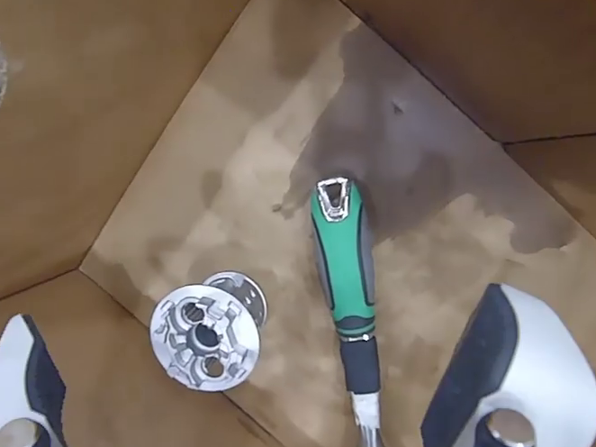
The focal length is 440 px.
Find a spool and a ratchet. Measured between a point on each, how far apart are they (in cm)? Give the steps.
Spool: at (206, 335), depth: about 21.7 cm
Ratchet: at (345, 302), depth: about 23.0 cm
Offset across the image: about 7.3 cm
Depth offset = 23.0 - 21.7 = 1.3 cm
Total distance = sqrt(offset across the image^2 + depth offset^2) = sqrt(7.3^2 + 1.3^2) = 7.4 cm
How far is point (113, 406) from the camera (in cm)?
22.6
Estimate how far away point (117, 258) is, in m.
0.279
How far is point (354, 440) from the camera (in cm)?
27.7
